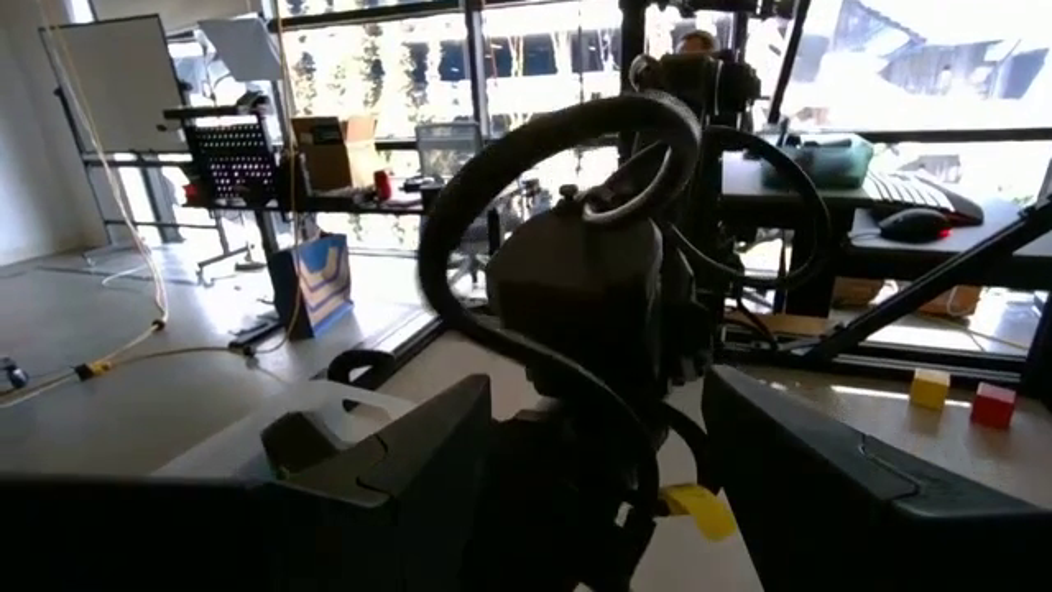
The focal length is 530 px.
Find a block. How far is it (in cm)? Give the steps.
Location: (995, 400)
Opposite edges: (987, 426), (999, 386)
Size in the image = √((999 - 987)² + (426 - 386)²) = 42 px
Actual size ≈ 4.3 cm
Depth = focal length · actual size / size in the image = 530 · 4.3 / 42 = 54.3 cm
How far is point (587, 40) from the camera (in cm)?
323.0
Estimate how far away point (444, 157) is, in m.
3.56
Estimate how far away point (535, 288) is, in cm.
17.0
